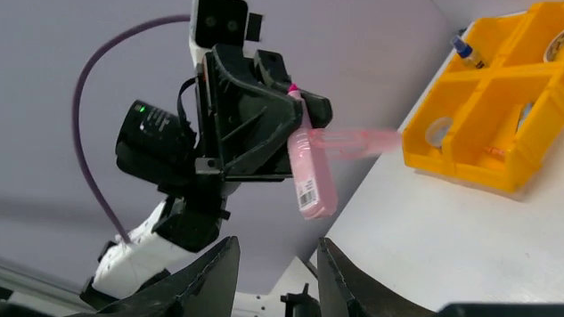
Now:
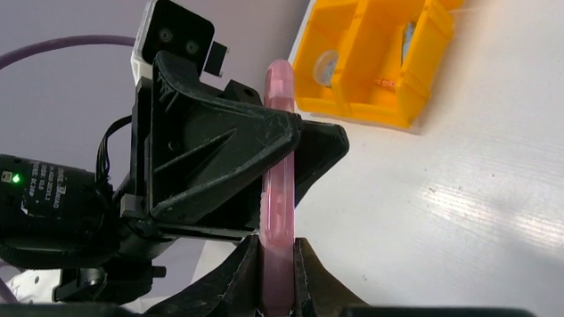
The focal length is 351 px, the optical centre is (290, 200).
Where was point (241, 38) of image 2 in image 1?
[364, 98]
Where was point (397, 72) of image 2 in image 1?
[510, 140]
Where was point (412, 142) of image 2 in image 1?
[514, 207]
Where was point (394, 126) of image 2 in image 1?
[497, 192]
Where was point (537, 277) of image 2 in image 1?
out of view
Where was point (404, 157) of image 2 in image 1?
[503, 220]
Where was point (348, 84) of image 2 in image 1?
[458, 146]
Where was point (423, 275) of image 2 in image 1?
out of view
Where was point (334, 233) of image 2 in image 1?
[417, 281]
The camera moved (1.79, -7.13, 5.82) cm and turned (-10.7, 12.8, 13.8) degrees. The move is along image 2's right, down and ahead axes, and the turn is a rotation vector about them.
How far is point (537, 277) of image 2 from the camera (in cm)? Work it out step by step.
Match in image 1: out of view, so can't triangulate
Depth ≈ 36.7 cm
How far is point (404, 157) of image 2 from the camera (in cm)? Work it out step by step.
Match in image 1: (503, 220)
Lens distortion: small
Corrected for the turn = (503, 220) rotated by (10.7, -12.8, -13.8) degrees = (402, 117)
Shift in y = 117 - 157 = -40 px
Pixels from centre = 117 - 200 = -83 px
Depth = (focal length × move down - pixels from centre × move ahead) / shift = (351 × (-7.13) - (-83) × 5.82) / (-40) = (-2502.63 - (-483.06)) / (-40) = -2019.57 / (-40) = 50.5 cm
